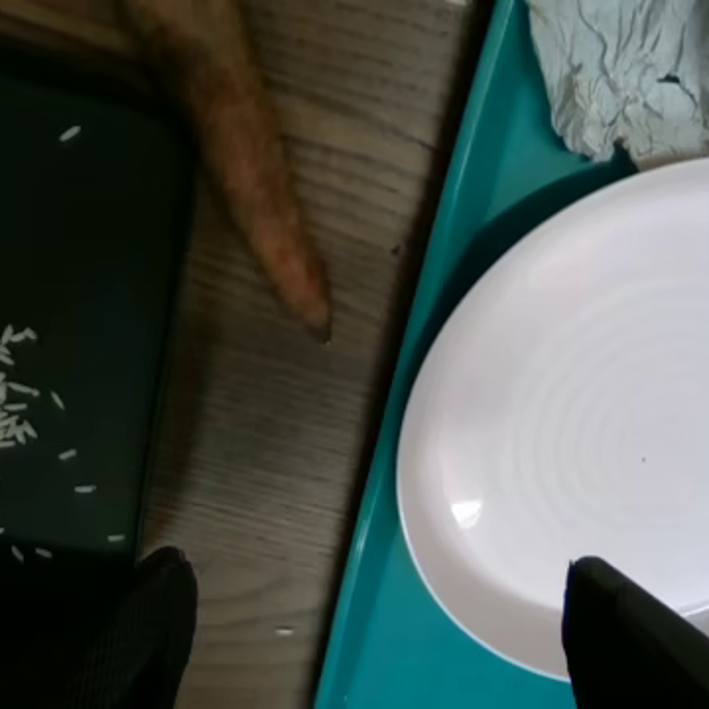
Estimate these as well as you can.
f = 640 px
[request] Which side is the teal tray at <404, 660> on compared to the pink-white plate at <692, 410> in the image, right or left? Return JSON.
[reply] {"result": "left"}
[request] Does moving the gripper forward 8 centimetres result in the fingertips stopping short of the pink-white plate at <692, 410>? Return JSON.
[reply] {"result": true}
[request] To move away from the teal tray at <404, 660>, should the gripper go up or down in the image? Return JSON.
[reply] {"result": "up"}
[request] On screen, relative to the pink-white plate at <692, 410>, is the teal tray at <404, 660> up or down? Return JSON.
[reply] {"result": "down"}
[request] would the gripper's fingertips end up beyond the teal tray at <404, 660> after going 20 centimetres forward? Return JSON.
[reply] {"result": true}
